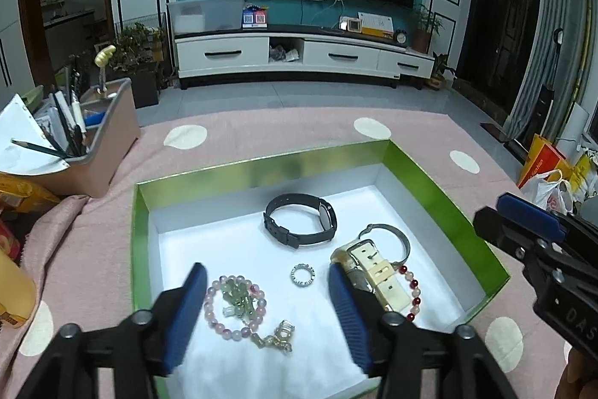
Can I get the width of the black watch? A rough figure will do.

approximately 7 cm

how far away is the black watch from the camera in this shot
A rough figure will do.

approximately 25 cm

